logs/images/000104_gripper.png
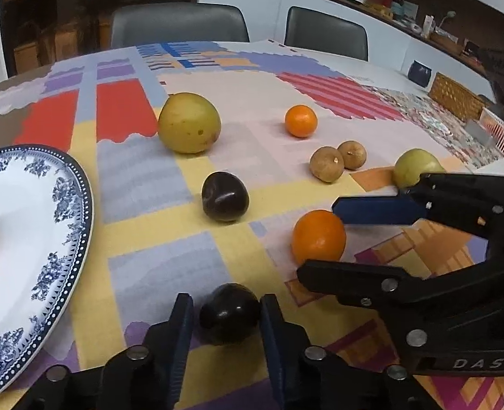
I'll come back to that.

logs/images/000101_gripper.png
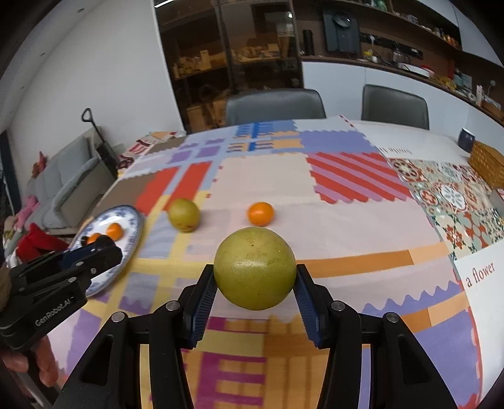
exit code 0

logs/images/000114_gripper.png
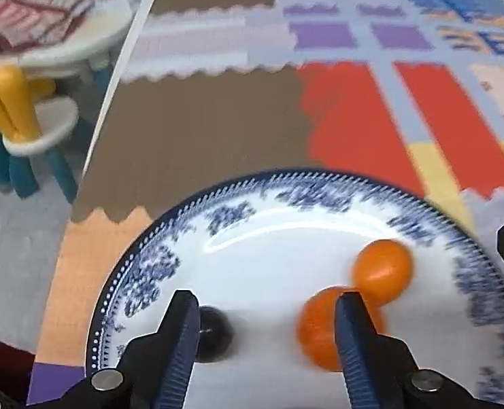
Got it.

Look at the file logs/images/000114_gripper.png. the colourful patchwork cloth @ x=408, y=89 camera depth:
0.338 m.
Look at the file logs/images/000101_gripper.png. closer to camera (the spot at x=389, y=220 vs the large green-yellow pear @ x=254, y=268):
The large green-yellow pear @ x=254, y=268.
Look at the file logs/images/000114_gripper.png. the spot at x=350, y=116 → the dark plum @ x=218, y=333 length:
0.205 m.
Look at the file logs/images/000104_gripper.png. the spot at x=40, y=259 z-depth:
0.113 m.
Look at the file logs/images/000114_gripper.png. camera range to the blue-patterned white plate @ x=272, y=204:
0.244 m.
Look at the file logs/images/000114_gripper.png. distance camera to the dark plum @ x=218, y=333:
0.181 m.
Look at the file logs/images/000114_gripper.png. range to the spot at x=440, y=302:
0.199 m.
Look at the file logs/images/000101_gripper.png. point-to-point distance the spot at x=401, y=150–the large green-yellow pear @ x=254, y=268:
0.529 m.
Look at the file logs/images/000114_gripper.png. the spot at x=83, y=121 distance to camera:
1.291 m.
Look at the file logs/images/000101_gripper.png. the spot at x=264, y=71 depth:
1.006 m.
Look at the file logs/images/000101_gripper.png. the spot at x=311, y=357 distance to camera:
0.141 m.
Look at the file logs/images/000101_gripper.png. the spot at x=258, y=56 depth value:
0.931 m.
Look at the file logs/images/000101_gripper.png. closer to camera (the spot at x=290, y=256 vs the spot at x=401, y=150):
The spot at x=290, y=256.
